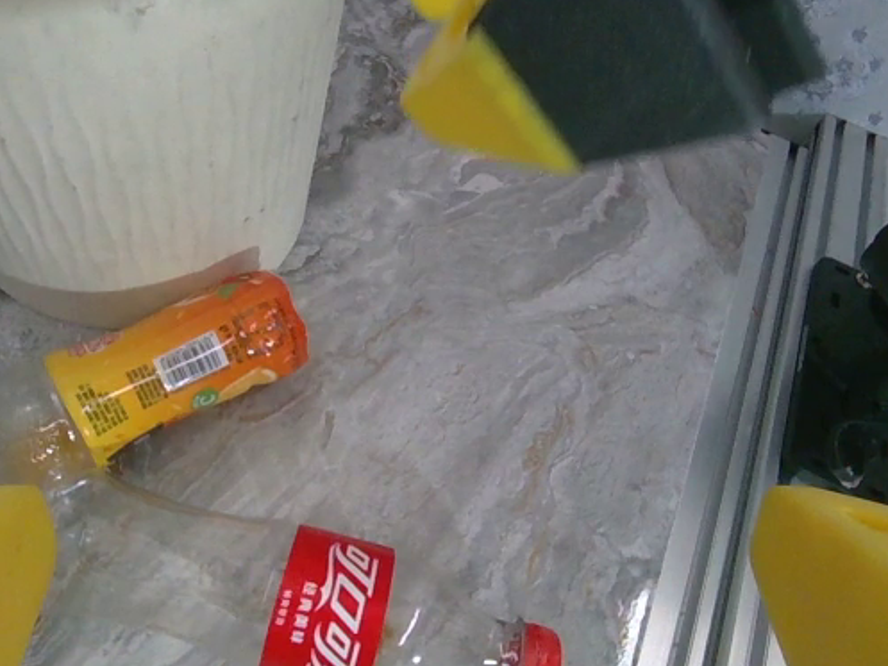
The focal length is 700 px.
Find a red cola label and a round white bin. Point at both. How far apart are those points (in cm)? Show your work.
Red cola label: pixel (329, 615), depth: about 28.2 cm
Round white bin: pixel (109, 124), depth: about 27.8 cm
Offset across the image: about 21.6 cm
Depth offset = 28.2 - 27.8 = 0.4 cm
Total distance = sqrt(offset across the image^2 + depth offset^2) = sqrt(21.6^2 + 0.4^2) = 21.6 cm
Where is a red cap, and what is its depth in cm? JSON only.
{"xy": [544, 659], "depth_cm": 29.9}
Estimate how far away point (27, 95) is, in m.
0.26
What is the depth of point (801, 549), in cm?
8.3
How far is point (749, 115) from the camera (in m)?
0.12
